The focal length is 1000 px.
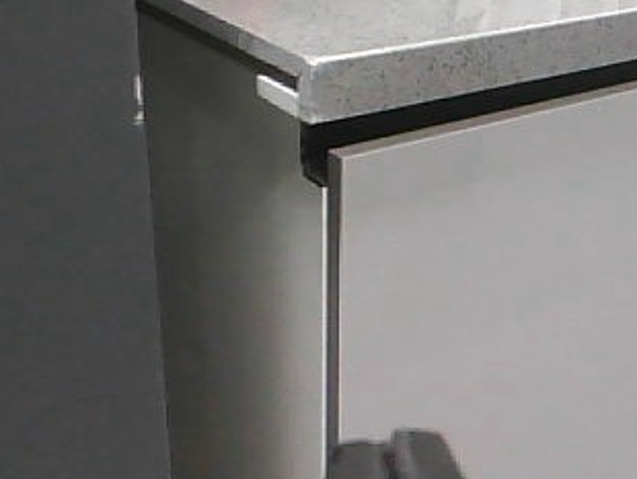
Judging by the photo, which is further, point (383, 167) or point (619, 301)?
point (619, 301)

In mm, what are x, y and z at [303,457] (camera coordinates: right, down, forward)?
(-12, 170, 790)

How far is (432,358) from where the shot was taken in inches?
30.98

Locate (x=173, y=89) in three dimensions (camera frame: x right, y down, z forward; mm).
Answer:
(-114, -118, 803)

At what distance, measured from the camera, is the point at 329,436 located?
2.504 feet

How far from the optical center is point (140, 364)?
57.9 cm

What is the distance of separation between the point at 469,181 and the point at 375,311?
11.8 centimetres

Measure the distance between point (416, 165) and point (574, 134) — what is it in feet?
0.513

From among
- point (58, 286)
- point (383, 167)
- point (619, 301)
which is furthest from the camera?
point (619, 301)

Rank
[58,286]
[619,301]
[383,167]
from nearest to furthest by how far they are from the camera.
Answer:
[58,286]
[383,167]
[619,301]

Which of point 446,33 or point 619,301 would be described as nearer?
point 446,33

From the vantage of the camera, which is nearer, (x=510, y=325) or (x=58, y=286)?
(x=58, y=286)

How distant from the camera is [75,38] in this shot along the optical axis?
0.490 metres

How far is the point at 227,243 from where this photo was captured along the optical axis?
0.804m

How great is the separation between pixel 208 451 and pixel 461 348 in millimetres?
283

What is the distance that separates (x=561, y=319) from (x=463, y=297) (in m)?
0.131

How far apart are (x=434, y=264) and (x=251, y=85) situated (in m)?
0.189

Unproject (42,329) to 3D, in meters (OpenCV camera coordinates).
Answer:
(-0.143, 0.047, 0.538)

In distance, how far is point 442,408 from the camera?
2.675 feet

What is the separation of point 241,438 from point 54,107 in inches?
17.77

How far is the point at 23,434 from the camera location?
553mm

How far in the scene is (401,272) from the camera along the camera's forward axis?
2.401 ft

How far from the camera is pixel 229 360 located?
85.8 centimetres
